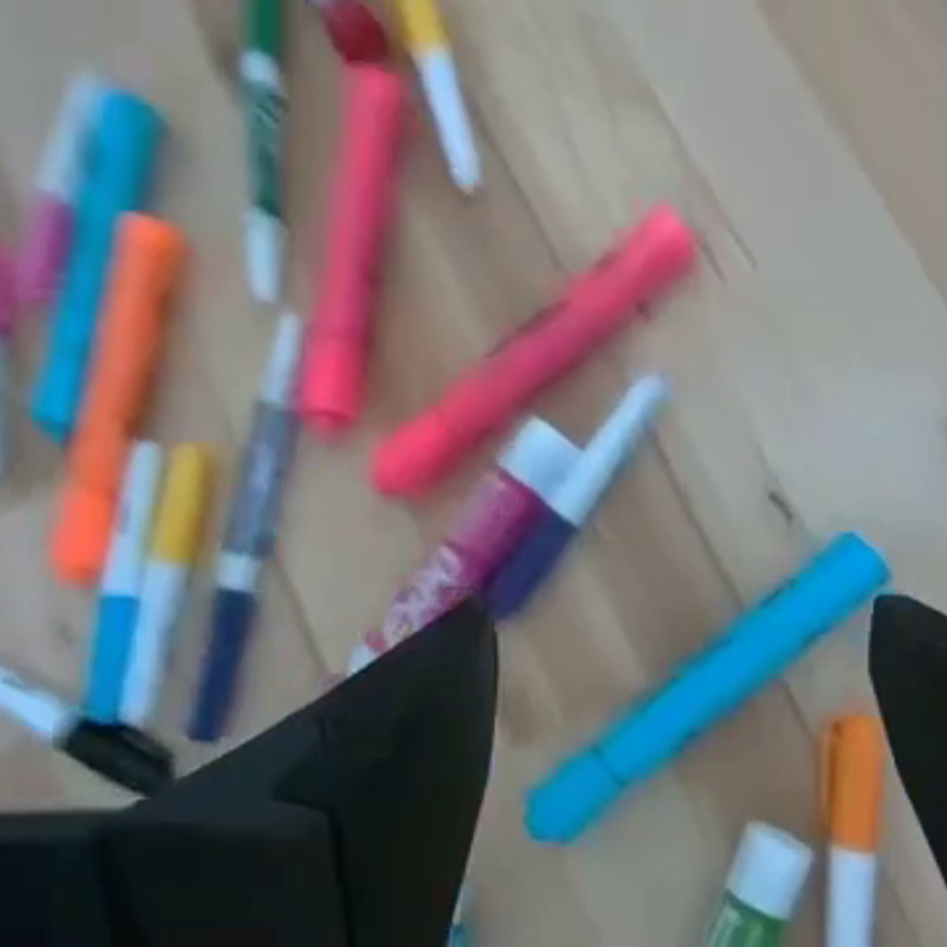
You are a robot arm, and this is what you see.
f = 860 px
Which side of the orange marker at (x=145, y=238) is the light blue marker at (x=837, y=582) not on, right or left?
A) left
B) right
A) left

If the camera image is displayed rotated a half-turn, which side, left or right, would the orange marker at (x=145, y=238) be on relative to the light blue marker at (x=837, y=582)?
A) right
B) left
A) right

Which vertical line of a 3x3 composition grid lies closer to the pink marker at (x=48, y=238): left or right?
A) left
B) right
A) left

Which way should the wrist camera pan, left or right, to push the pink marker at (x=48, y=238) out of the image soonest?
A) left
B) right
B) right

